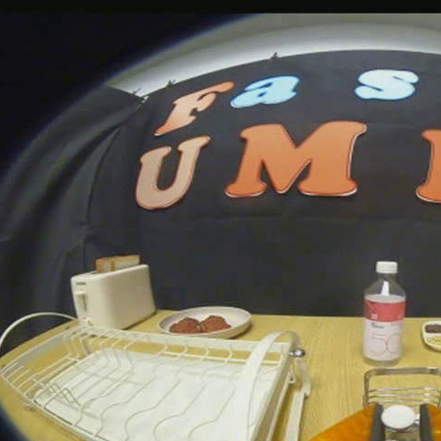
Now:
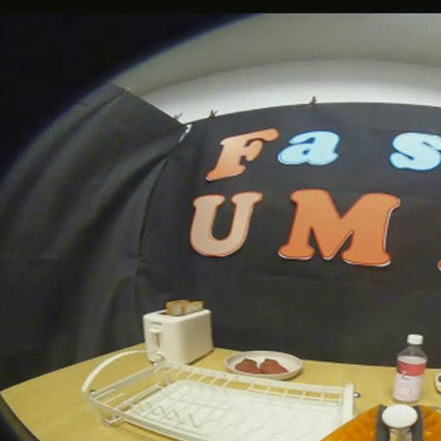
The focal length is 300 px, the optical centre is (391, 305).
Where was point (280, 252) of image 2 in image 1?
[227, 191]
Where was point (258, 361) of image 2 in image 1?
[199, 319]
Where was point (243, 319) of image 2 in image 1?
[191, 274]
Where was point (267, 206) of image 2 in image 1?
[215, 148]
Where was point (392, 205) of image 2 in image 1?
[356, 131]
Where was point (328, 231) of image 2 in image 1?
[281, 162]
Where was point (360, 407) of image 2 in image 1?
[320, 375]
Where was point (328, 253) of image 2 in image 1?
[281, 186]
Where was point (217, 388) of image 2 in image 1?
[143, 356]
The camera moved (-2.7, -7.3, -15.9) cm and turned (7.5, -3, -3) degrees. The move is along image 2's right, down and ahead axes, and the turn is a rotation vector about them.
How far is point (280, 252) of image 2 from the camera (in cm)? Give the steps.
In image 1: (227, 191)
Lens distortion: too large to triangulate
Depth ≈ 83.4 cm
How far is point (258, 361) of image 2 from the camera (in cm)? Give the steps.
In image 1: (199, 319)
Lens distortion: too large to triangulate
Depth ≈ 71.8 cm
